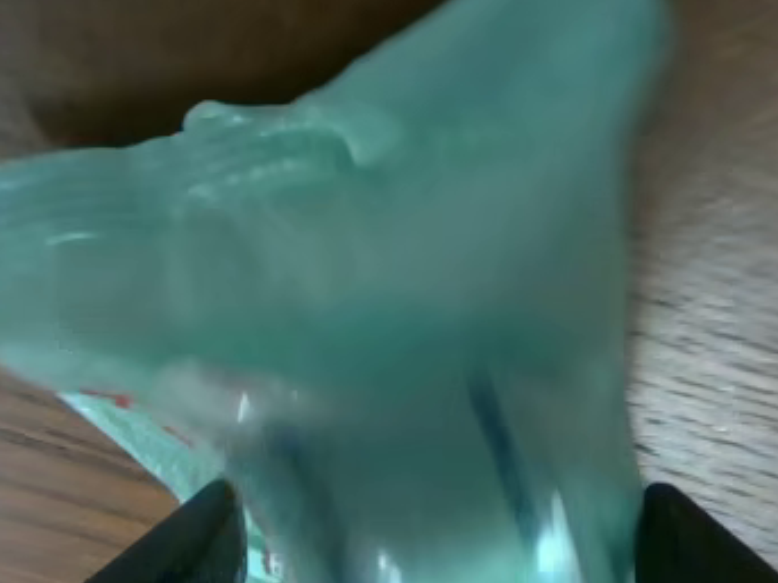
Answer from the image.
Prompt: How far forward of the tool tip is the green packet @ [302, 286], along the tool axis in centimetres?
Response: 0.9

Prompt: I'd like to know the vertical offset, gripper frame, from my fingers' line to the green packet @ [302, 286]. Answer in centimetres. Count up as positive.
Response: +2.9

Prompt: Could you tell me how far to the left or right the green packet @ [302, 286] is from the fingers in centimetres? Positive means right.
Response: -1.6

